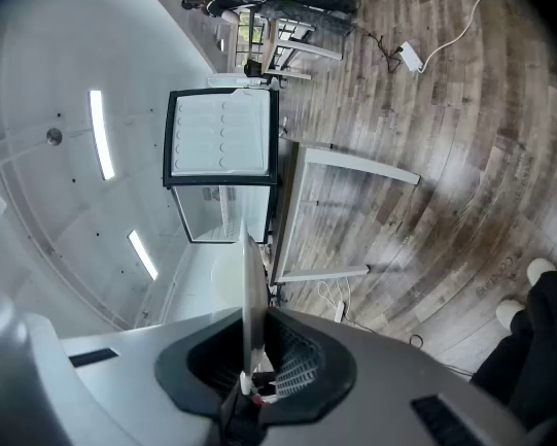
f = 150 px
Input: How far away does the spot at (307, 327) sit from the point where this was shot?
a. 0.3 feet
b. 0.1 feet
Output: a.
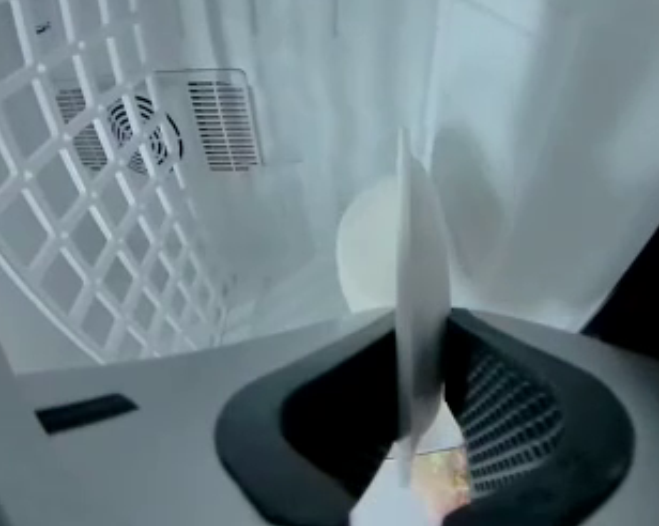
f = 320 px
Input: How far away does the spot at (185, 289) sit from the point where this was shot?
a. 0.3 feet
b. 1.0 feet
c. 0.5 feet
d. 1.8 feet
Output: b.
